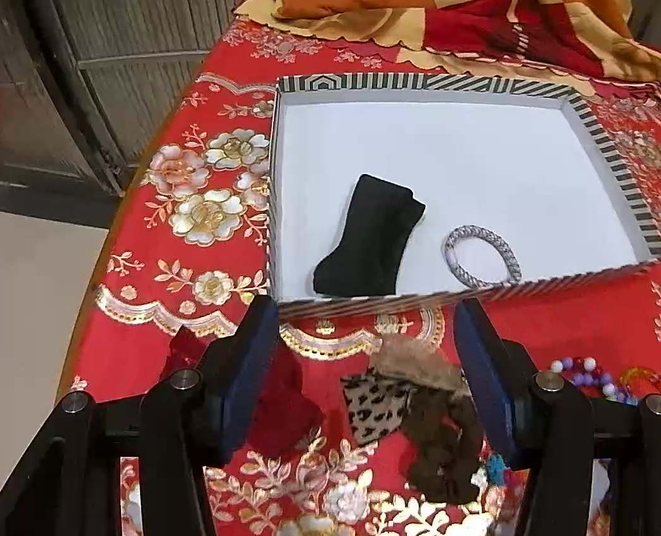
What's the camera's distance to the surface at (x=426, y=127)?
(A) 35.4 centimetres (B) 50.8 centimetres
A

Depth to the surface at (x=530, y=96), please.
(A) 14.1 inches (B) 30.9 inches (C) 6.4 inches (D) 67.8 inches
A

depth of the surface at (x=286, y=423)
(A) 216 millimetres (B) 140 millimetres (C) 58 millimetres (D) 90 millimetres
A

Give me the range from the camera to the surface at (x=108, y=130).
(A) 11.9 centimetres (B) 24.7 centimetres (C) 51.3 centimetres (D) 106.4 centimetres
D

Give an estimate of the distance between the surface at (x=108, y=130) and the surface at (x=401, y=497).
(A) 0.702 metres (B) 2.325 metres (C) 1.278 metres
C

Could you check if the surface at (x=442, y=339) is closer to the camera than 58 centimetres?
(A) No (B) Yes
B

